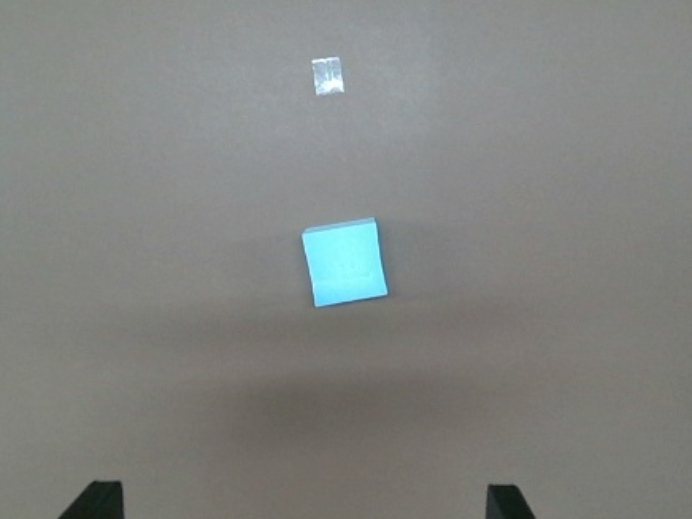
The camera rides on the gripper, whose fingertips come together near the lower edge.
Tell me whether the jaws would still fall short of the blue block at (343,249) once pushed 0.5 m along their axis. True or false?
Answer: false
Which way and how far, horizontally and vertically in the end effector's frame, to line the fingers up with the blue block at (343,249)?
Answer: right: 0.008 m; up: 0.044 m
